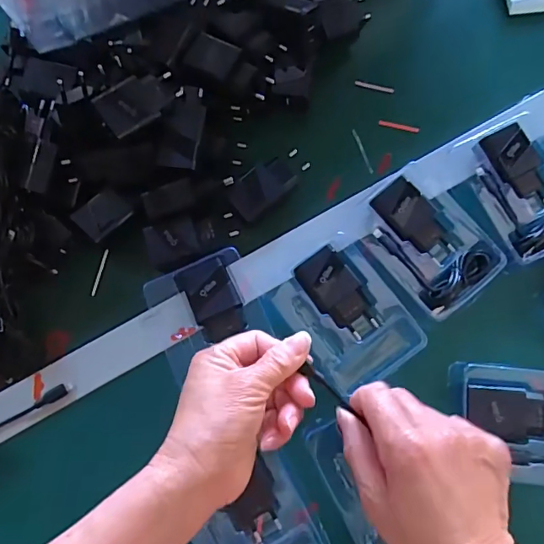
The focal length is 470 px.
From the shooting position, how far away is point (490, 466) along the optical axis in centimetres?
26.6

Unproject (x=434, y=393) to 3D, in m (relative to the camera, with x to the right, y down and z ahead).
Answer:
(0.144, 0.108, 0.416)

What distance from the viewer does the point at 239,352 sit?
0.323 metres

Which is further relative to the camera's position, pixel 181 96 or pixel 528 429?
pixel 181 96

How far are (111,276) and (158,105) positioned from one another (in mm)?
161

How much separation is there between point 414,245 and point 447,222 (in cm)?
3.8

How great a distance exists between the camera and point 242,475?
0.291 metres

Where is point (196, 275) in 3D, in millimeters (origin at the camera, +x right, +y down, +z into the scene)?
(-64, 3, 399)

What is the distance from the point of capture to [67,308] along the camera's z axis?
43.7 centimetres

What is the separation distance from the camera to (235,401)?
281mm

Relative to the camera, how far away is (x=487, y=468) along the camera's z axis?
0.264 m

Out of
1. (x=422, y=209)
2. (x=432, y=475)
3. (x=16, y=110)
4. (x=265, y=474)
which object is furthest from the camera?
(x=16, y=110)

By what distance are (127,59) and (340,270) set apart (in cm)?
26.7

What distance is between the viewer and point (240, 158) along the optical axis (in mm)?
449

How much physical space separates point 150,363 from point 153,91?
0.240 metres

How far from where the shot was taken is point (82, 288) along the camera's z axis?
439 mm

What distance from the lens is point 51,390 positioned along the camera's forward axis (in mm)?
405

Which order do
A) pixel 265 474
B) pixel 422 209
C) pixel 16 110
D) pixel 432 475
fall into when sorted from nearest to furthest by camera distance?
1. pixel 432 475
2. pixel 265 474
3. pixel 422 209
4. pixel 16 110

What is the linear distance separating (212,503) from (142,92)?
32.3 centimetres

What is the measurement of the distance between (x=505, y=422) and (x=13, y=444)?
40.8cm

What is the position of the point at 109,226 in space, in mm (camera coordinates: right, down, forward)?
(-147, -41, 427)

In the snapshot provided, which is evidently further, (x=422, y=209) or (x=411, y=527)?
(x=422, y=209)

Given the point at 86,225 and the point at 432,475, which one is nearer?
the point at 432,475
